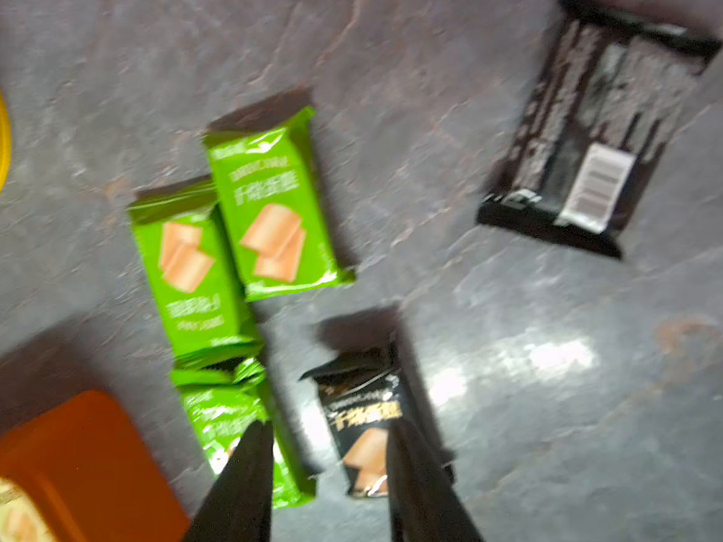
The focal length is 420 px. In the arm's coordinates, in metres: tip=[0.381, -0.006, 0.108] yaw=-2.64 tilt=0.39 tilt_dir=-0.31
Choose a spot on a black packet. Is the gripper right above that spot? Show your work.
Black packet: at (624, 63)
Where the gripper would land: (385, 289)
Offset right in the picture: about 0.079 m
Offset up in the picture: about 0.088 m
Picture right, in the arm's axes = (cos(yaw), sin(yaw)) = (cos(-2.64), sin(-2.64)) = (-0.877, -0.481)
Picture up, in the arm's axes = (-sin(yaw), cos(yaw)) = (0.481, -0.877)
Move = offset right * picture right + offset up * picture up = 0.079 * (-0.877, -0.481) + 0.088 * (0.481, -0.877) = (-0.027, -0.115) m
Target = tip + move = (0.381, -0.006) + (-0.027, -0.115) = (0.354, -0.121) m
Distance to move = sqrt((-0.027)^2 + (-0.115)^2) = 0.118 m
Lined up (within 0.02 m)? 0.118 >= 0.02, so no
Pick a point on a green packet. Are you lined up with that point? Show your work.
Green packet: at (264, 166)
Where the gripper would land: (385, 289)
Offset right in the picture: about -0.050 m
Offset up in the picture: about 0.052 m
Picture right, in the arm's axes = (cos(yaw), sin(yaw)) = (cos(-2.64), sin(-2.64)) = (-0.877, -0.481)
Picture up, in the arm's axes = (-sin(yaw), cos(yaw)) = (0.481, -0.877)
Move = offset right * picture right + offset up * picture up = -0.050 * (-0.877, -0.481) + 0.052 * (0.481, -0.877) = (0.069, -0.022) m
Target = tip + move = (0.381, -0.006) + (0.069, -0.022) = (0.450, -0.028) m
Distance to move = sqrt(0.069^2 + (-0.022)^2) = 0.072 m
Lined up (within 0.02 m)? 0.072 >= 0.02, so no
